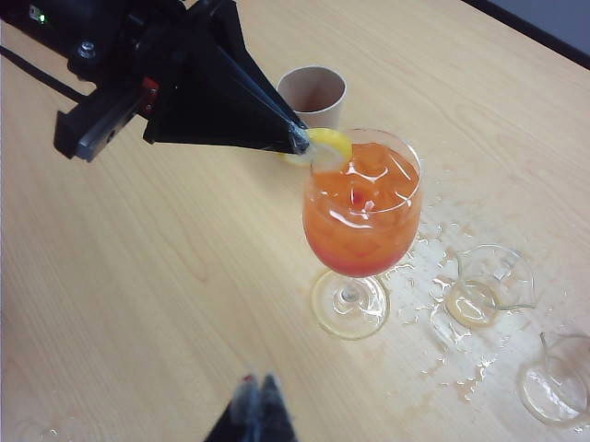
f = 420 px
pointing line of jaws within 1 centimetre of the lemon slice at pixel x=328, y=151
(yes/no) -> No.
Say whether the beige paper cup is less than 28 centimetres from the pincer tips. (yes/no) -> No.
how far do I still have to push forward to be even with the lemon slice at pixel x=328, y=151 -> 16.3 centimetres.
